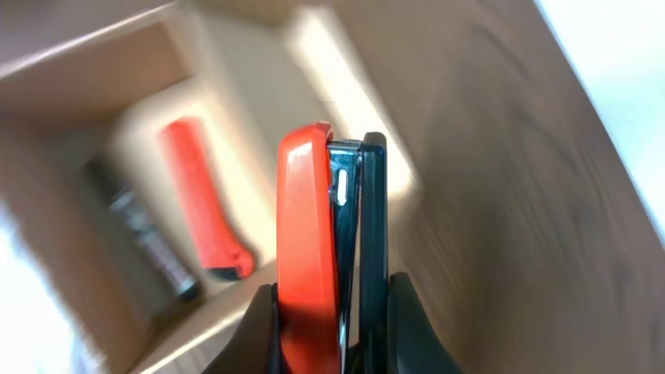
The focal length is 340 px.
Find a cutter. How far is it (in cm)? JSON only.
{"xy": [203, 197], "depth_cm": 29.2}
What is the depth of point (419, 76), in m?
0.357
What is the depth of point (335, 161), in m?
0.074
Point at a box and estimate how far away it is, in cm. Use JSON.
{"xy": [124, 94], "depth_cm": 27.7}
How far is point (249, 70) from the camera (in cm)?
31.9
